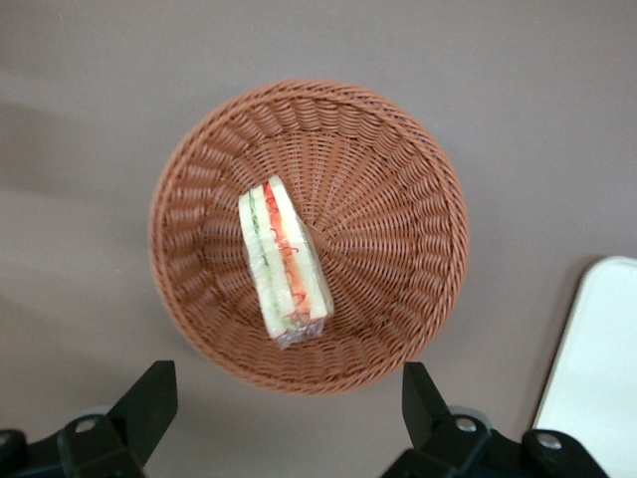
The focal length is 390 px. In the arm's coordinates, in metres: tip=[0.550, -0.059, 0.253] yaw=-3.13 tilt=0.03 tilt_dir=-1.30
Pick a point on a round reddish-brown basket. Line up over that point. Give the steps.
Round reddish-brown basket: pixel (397, 199)
Going straight down, the gripper lands at: (306, 288)
Offset right in the picture ≈ 0.089 m
Offset up in the picture ≈ 0.066 m
Picture right, in the arm's axes = (cos(yaw), sin(yaw)) = (cos(-3.13), sin(-3.13)) = (-1.000, -0.012)
Picture up, in the arm's axes = (-sin(yaw), cos(yaw)) = (0.012, -1.000)
Move = offset right × picture right + offset up × picture up = 0.089 × (-1.000, -0.012) + 0.066 × (0.012, -1.000) = (-0.088, -0.067) m
New position = tip + move = (0.550, -0.059) + (-0.088, -0.067) = (0.462, -0.126) m
Length of the move = √((-0.088)² + (-0.067)²) = 0.111 m
Already lined up (within 0.02 m)? 0.111 ≥ 0.02, so no
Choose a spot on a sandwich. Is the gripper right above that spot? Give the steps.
Sandwich: pixel (285, 262)
Going straight down, the gripper lands at: (306, 288)
Offset right in the picture ≈ -0.018 m
Offset up in the picture ≈ 0.018 m
Picture right, in the arm's axes = (cos(yaw), sin(yaw)) = (cos(-3.13), sin(-3.13)) = (-1.000, -0.012)
Picture up, in the arm's axes = (-sin(yaw), cos(yaw)) = (0.012, -1.000)
Move = offset right × picture right + offset up × picture up = -0.018 × (-1.000, -0.012) + 0.018 × (0.012, -1.000) = (0.018, -0.018) m
New position = tip + move = (0.550, -0.059) + (0.018, -0.018) = (0.568, -0.077) m
Length of the move = √(0.018² + (-0.018)²) = 0.025 m
Lined up (within 0.02 m)? 0.025 ≥ 0.02, so no
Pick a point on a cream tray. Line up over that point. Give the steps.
Cream tray: pixel (602, 367)
Going straight down, the gripper lands at: (306, 288)
Offset right in the picture ≈ 0.324 m
Offset up in the picture ≈ -0.123 m
Picture right, in the arm's axes = (cos(yaw), sin(yaw)) = (cos(-3.13), sin(-3.13)) = (-1.000, -0.012)
Picture up, in the arm's axes = (-sin(yaw), cos(yaw)) = (0.012, -1.000)
Move = offset right × picture right + offset up × picture up = 0.324 × (-1.000, -0.012) + (-0.123) × (0.012, -1.000) = (-0.325, 0.119) m
New position = tip + move = (0.550, -0.059) + (-0.325, 0.119) = (0.225, 0.060) m
Length of the move = √((-0.325)² + 0.119²) = 0.346 m
Already lined up (within 0.02 m)? 0.346 ≥ 0.02, so no
